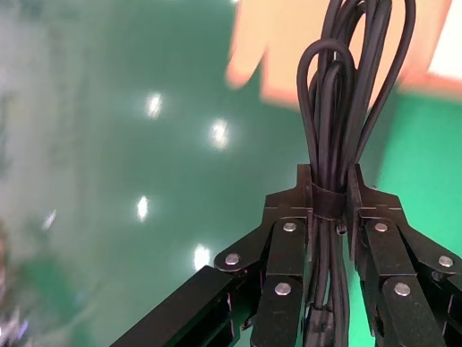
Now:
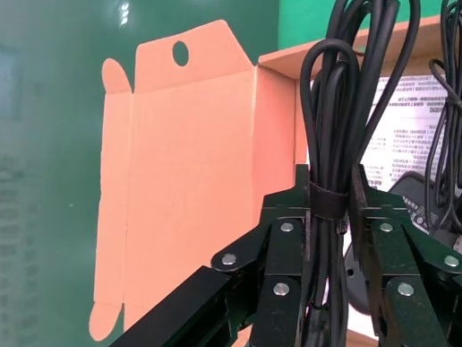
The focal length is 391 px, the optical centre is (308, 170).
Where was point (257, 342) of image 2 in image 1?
on the gripper
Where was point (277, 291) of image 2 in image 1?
on the gripper
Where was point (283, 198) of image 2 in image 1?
on the gripper
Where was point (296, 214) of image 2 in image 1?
on the gripper
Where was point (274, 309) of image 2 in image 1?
on the gripper
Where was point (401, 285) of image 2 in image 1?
on the gripper
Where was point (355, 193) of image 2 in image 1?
on the gripper
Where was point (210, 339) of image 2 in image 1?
on the gripper
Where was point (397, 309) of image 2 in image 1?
on the gripper
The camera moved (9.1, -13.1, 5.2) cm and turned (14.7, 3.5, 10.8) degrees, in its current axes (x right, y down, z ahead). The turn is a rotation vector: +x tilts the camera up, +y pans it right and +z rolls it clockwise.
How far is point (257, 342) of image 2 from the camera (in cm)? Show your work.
Same point in image 1: it moves with the camera, so can't triangulate
Depth by eye ~ 8.0 cm
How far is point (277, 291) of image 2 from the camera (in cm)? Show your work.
Same point in image 1: it moves with the camera, so can't triangulate
Depth by eye ~ 9.3 cm
